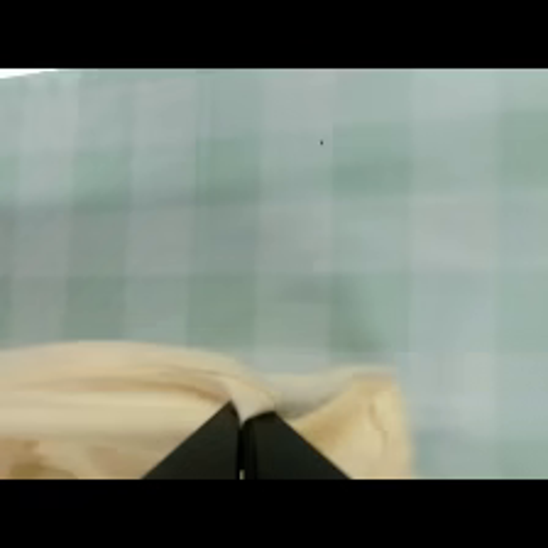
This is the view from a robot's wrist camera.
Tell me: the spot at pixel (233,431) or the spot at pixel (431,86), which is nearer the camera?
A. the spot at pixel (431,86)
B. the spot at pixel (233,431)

B

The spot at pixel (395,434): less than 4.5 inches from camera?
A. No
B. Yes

A

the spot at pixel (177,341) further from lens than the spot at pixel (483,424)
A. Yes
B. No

A

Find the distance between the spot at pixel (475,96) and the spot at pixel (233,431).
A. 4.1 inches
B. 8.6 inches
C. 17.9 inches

B

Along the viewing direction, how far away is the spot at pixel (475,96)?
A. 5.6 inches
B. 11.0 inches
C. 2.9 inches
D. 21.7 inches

B

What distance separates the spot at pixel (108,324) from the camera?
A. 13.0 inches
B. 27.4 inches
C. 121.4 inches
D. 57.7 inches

A

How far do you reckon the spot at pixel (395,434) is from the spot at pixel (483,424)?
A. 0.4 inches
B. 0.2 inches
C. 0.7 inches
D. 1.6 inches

D

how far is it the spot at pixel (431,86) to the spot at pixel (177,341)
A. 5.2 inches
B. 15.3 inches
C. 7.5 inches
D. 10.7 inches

C

